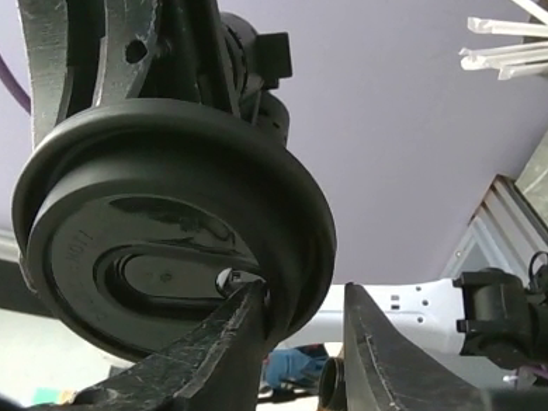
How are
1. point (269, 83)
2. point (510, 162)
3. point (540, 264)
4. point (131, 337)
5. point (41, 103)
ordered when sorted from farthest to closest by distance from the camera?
point (510, 162) → point (540, 264) → point (269, 83) → point (41, 103) → point (131, 337)

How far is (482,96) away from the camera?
0.726 m

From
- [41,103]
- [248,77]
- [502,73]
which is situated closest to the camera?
[41,103]

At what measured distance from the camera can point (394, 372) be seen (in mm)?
83

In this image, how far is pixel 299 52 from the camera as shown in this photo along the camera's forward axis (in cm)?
69.6

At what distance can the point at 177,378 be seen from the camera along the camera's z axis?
0.273 feet

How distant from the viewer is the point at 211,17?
22.5cm

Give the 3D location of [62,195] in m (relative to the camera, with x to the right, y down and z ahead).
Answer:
(-0.050, -0.002, 0.136)

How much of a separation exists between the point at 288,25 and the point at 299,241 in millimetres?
585

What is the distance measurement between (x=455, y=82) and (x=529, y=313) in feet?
1.085

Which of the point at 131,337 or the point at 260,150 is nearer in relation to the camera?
the point at 260,150

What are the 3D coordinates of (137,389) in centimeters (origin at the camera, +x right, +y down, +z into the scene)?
(-1.9, 2.6, 7.9)

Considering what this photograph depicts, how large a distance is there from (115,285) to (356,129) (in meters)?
0.630

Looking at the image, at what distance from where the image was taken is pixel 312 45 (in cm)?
69.1

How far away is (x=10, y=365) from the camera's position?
282.5cm

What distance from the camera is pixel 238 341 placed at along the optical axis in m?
0.104

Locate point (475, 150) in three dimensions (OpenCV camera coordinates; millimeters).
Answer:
(289, -79, 773)

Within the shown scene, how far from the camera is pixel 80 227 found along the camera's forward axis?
0.141m

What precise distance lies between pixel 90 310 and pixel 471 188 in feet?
2.414

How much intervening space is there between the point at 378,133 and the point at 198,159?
0.650 m

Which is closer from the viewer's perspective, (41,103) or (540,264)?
(41,103)

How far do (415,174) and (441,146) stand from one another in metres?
0.056

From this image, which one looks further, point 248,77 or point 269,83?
point 269,83
